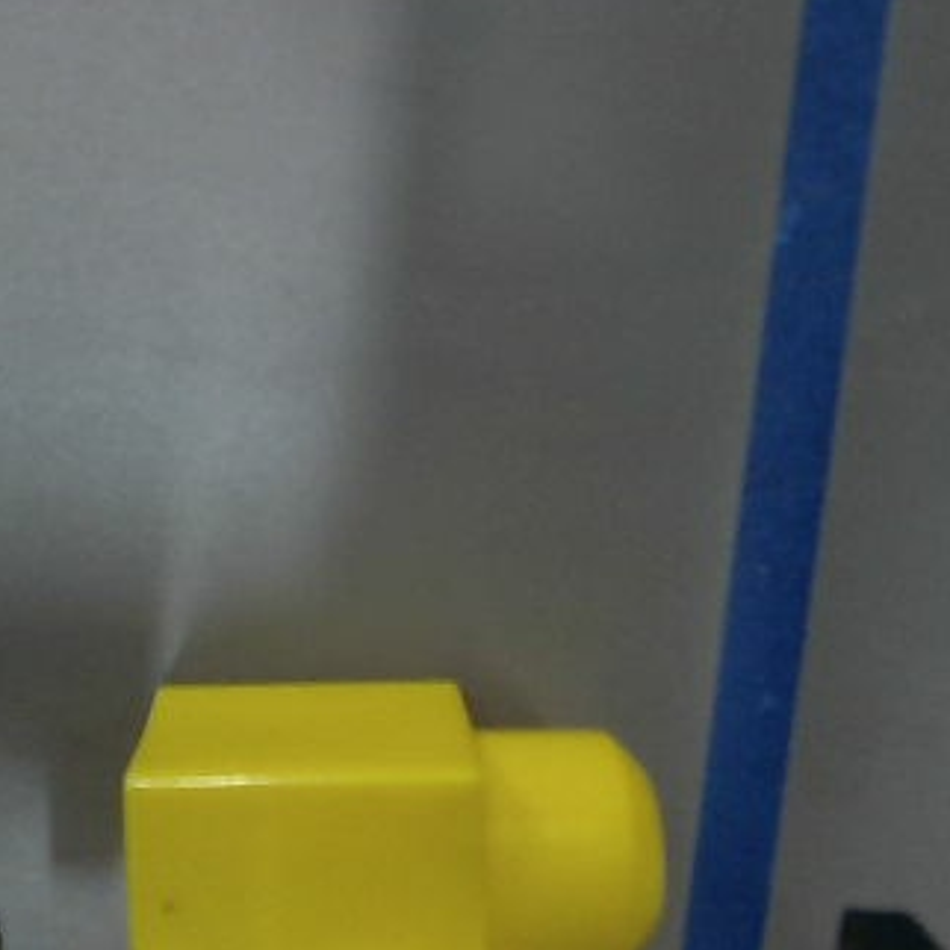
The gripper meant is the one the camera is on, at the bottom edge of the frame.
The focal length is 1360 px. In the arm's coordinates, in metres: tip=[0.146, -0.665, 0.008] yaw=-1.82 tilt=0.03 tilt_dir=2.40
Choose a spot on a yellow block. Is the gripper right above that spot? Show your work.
Yellow block: pixel (346, 939)
Going straight down, the gripper lands at: (429, 931)
Offset right in the picture ≈ -0.009 m
Offset up in the picture ≈ 0.009 m
Picture right, in the arm's axes = (cos(yaw), sin(yaw)) = (cos(-1.82), sin(-1.82)) = (-0.247, -0.969)
Picture up, in the arm's axes = (-sin(yaw), cos(yaw)) = (0.969, -0.247)
Move = offset right · picture right + offset up · picture up = -0.009 · (-0.247, -0.969) + 0.009 · (0.969, -0.247) = (0.011, 0.006) m
Target = tip + move = (0.146, -0.665) + (0.011, 0.006) = (0.157, -0.659) m
Distance to move = √(0.011² + 0.006²) = 0.013 m
Lined up (within 0.02 m)? 0.013 < 0.02, so yes
